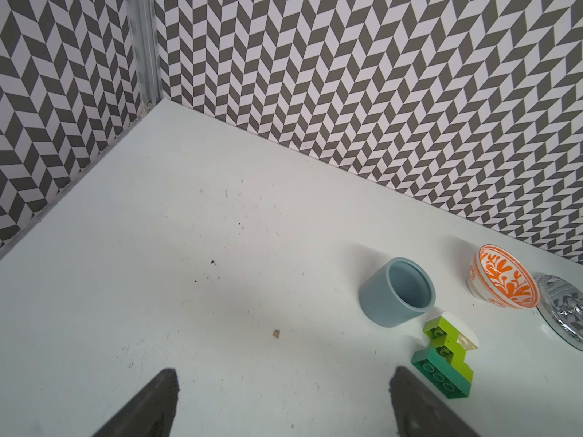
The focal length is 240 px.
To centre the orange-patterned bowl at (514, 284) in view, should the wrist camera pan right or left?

Right.

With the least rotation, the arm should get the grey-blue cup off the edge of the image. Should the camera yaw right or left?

Left.

